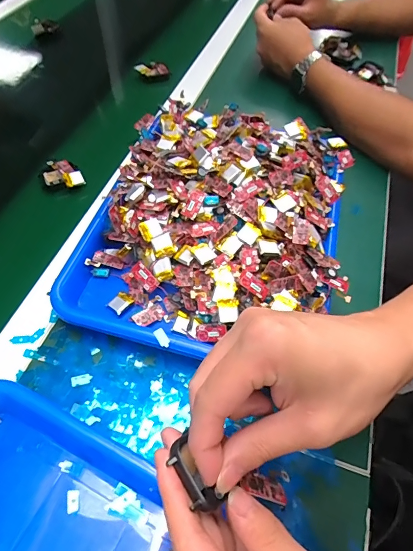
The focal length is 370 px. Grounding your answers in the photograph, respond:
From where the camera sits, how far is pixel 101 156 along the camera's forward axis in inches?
58.33

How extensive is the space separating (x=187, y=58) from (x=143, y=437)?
1562 mm

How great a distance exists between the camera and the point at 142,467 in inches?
10.56

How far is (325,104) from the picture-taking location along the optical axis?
55.2 cm

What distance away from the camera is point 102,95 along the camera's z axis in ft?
4.196

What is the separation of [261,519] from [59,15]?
4.299ft

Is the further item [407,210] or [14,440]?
[407,210]

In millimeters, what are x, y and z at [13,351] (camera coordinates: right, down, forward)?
(-174, 68, 338)

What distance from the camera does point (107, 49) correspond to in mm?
1146

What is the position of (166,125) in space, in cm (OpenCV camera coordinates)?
(-5.1, -19.2, 47.8)

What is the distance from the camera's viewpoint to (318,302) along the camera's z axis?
33.2cm

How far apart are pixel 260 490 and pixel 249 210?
0.813 ft

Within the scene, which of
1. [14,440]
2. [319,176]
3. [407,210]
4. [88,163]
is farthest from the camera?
[88,163]

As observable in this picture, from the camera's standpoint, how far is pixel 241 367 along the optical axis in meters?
0.177

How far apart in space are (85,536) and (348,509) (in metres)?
0.195

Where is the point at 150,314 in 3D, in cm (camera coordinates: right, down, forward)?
(-5.3, 3.7, 35.2)

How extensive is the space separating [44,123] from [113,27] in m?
0.445

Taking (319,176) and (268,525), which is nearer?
(268,525)

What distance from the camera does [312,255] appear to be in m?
0.354

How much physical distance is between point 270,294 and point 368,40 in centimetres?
70.9

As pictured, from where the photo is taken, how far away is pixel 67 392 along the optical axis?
32.0 centimetres

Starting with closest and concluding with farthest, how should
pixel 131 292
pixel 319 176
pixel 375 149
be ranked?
pixel 131 292, pixel 319 176, pixel 375 149

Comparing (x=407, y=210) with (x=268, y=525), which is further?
(x=407, y=210)
